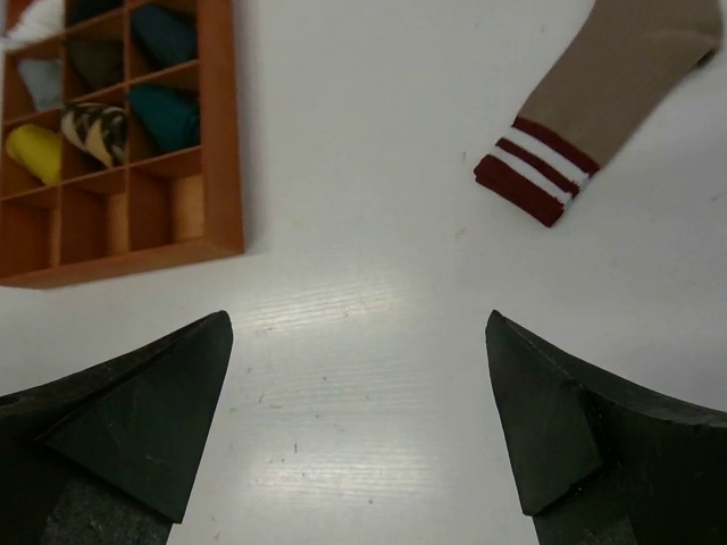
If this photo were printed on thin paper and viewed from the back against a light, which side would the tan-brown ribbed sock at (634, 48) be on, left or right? Left.
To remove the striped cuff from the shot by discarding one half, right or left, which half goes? Right.
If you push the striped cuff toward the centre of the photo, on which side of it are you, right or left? Right.
